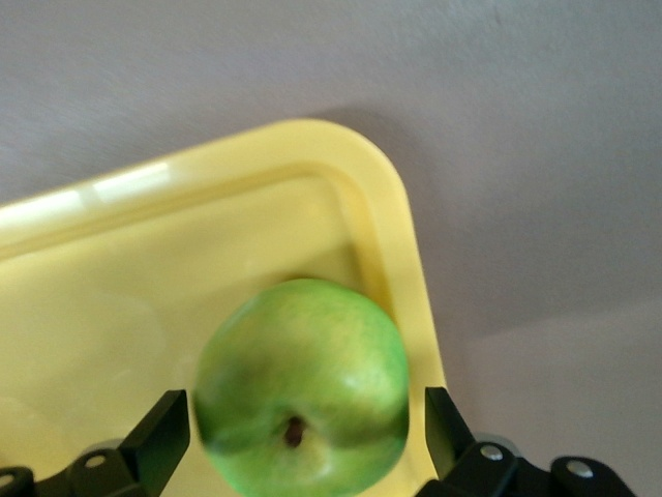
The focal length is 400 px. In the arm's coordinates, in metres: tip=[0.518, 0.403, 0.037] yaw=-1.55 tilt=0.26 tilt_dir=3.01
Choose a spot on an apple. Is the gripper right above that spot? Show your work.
Apple: pixel (302, 388)
Where the gripper would land: (307, 395)
Gap right in the picture ≈ 0.002 m
Gap up in the picture ≈ 0.027 m
Picture right, in the arm's axes = (cos(yaw), sin(yaw)) = (cos(-1.55), sin(-1.55)) = (0.021, -1.000)
Picture up, in the arm's axes = (-sin(yaw), cos(yaw)) = (1.000, 0.021)
Move = gap right · picture right + gap up · picture up = 0.002 · (0.021, -1.000) + 0.027 · (1.000, 0.021) = (0.027, -0.001) m
Target = tip + move = (0.518, 0.403) + (0.027, -0.001) = (0.545, 0.402) m
Distance to move = √(0.027² + (-0.001)²) = 0.027 m
Lined up (within 0.02 m)? 0.027 ≥ 0.02, so no
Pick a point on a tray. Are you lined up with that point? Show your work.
Tray: pixel (125, 264)
Where the gripper would land: (307, 395)
Gap right in the picture ≈ -0.082 m
Gap up in the picture ≈ 0.047 m
Picture right, in the arm's axes = (cos(yaw), sin(yaw)) = (cos(-1.55), sin(-1.55)) = (0.021, -1.000)
Picture up, in the arm's axes = (-sin(yaw), cos(yaw)) = (1.000, 0.021)
Move = gap right · picture right + gap up · picture up = -0.082 · (0.021, -1.000) + 0.047 · (1.000, 0.021) = (0.045, 0.083) m
Target = tip + move = (0.518, 0.403) + (0.045, 0.083) = (0.563, 0.486) m
Distance to move = √(0.045² + 0.083²) = 0.094 m
Lined up (within 0.02 m)? 0.094 ≥ 0.02, so no
